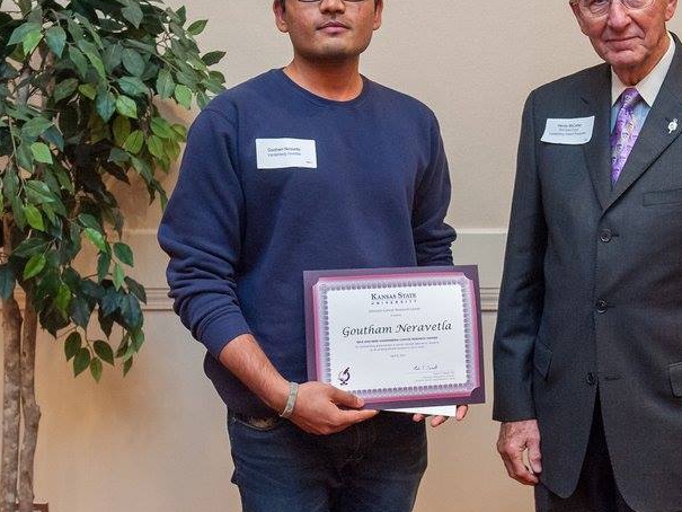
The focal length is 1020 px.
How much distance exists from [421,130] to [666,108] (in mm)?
485

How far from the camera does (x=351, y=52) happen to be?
1.85 metres

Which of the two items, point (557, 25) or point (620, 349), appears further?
point (557, 25)

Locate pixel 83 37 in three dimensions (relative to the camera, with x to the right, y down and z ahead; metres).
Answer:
(-0.59, -0.51, 2.43)

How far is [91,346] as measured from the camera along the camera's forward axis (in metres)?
2.97

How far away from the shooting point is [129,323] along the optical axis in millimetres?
2598

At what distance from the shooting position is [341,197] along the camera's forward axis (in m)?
1.85

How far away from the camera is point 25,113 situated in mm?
2408

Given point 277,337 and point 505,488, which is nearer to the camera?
point 277,337

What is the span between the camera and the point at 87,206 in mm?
2670

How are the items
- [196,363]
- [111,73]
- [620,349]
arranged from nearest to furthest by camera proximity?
[620,349]
[111,73]
[196,363]

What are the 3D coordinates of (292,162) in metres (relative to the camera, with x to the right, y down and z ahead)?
(-0.08, -0.17, 1.83)

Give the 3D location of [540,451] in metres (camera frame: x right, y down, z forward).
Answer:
(0.38, 0.38, 1.95)

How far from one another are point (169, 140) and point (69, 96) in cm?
26

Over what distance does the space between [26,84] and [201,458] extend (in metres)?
1.16

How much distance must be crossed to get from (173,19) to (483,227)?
1.00 metres

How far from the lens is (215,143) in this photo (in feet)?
6.00

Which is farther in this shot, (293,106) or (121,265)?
(121,265)

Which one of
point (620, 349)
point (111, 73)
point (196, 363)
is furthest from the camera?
point (196, 363)

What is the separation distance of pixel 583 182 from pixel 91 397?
175 cm

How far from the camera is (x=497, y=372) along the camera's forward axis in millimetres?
1992

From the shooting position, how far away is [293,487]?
6.18 feet

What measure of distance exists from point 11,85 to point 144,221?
1.81ft
